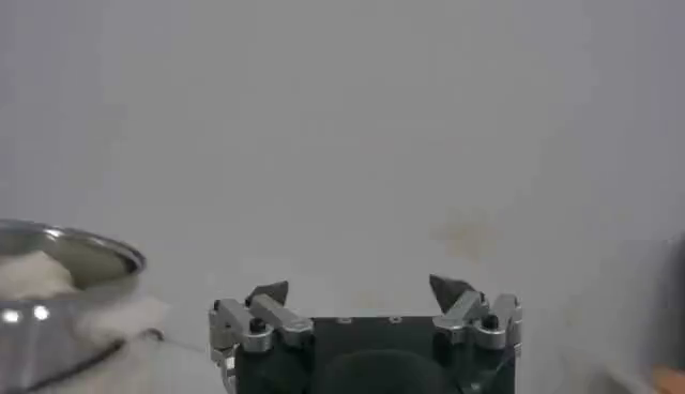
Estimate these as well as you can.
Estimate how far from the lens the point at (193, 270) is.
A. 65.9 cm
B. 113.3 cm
A
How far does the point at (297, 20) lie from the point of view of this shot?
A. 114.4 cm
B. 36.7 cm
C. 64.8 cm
C
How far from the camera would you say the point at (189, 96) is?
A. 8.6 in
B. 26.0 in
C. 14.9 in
B
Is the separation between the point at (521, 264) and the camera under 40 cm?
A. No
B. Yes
A
